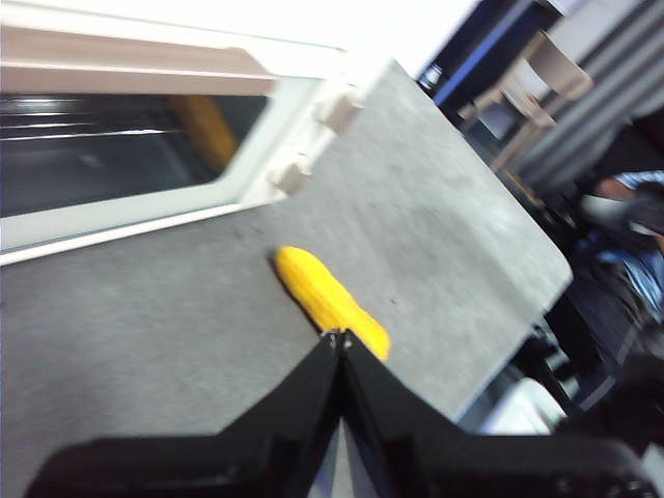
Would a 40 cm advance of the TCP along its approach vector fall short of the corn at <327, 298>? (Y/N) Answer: N
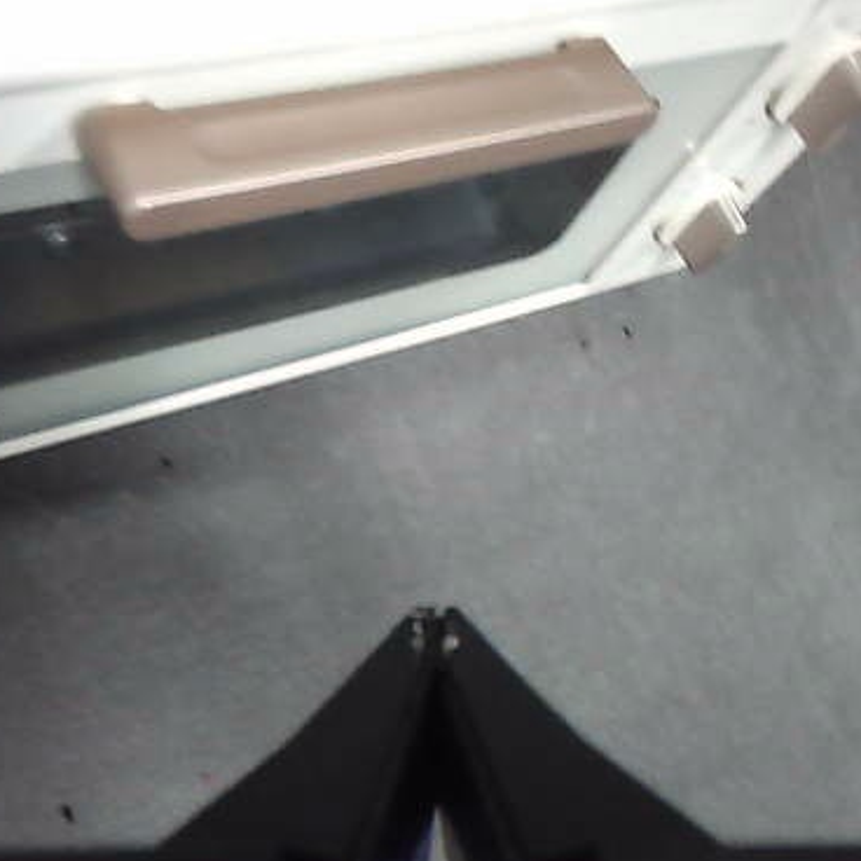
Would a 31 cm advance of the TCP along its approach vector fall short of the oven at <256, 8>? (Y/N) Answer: N
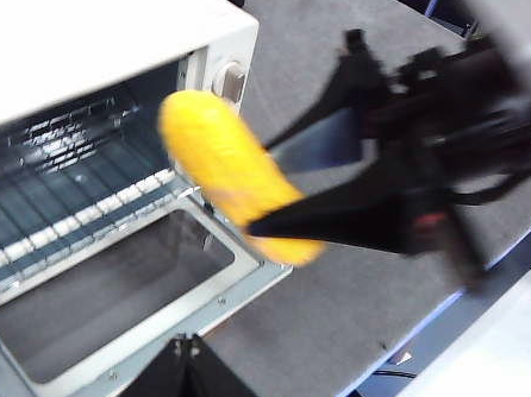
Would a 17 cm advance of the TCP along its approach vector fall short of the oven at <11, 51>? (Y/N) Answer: Y
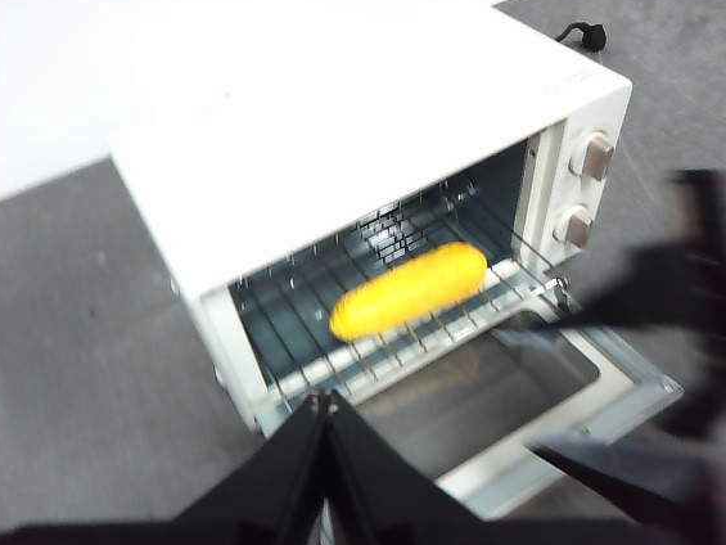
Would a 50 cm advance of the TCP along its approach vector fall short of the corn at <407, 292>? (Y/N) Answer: N
